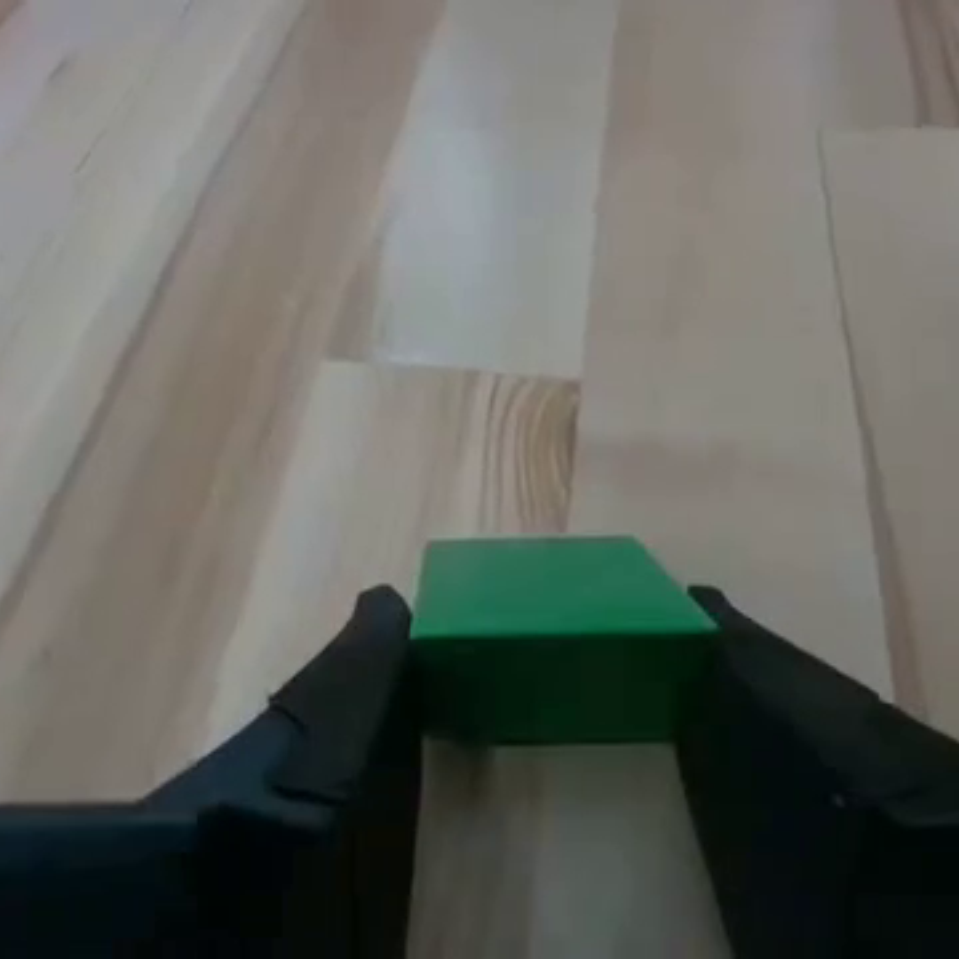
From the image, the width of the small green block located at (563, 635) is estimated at 31 millimetres.
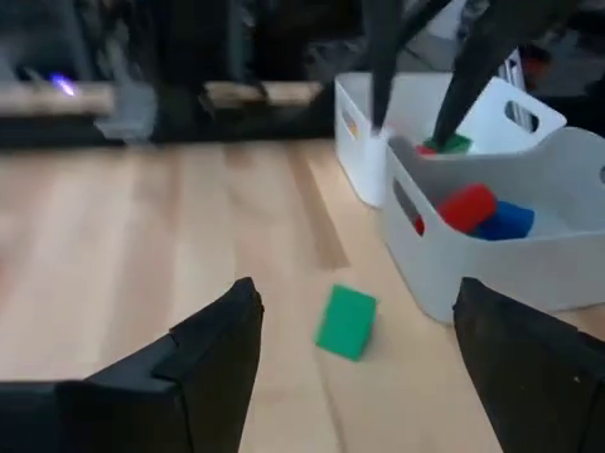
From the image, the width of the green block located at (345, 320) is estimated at 33 millimetres.
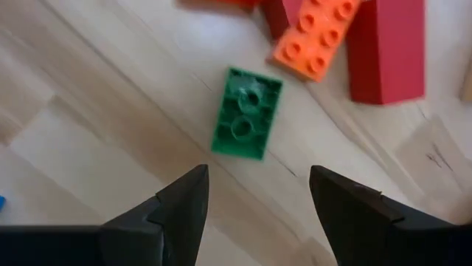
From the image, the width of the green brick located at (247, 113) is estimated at 31 millimetres.
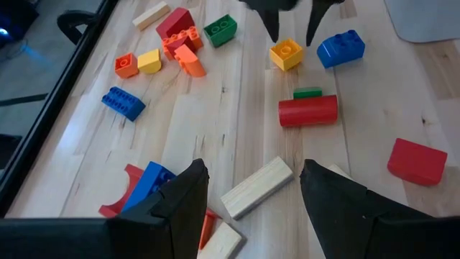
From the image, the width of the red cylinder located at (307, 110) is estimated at 30 millimetres.
